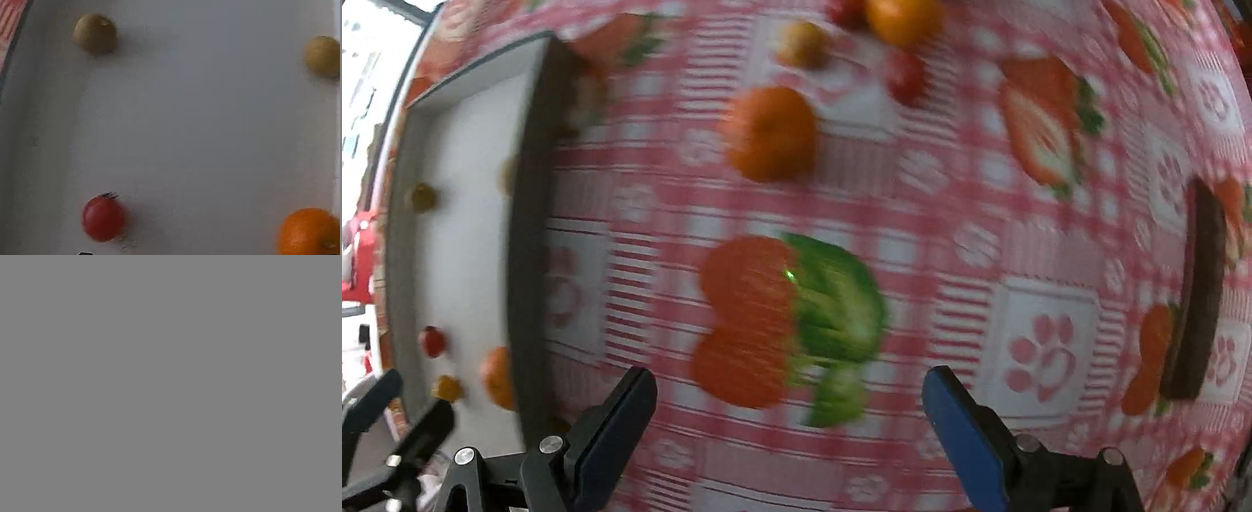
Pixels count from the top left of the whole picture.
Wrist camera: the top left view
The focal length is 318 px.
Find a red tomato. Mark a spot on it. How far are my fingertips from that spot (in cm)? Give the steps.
Where the fingertips would meet: pixel (207, 253), depth ~ 13.1 cm
Red tomato: pixel (102, 216), depth ~ 15.9 cm
Ahead = object depth - fingertip depth = 15.9 - 13.1 = 2.8 cm
Right of the fingertips ~ -5.5 cm
Down from the fingertips ~ -1.1 cm
Distance = sqrt(ahead**2 + right**2 + down**2) = sqrt(2.8**2 + (-5.5)**2 + (-1.1)**2) = 6.3 cm
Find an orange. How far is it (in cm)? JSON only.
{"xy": [312, 240], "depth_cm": 15.2}
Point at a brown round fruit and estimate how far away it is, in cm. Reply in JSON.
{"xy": [96, 34], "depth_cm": 17.9}
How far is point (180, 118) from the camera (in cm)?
18.9
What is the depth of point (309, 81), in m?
0.20
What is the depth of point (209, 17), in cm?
19.9
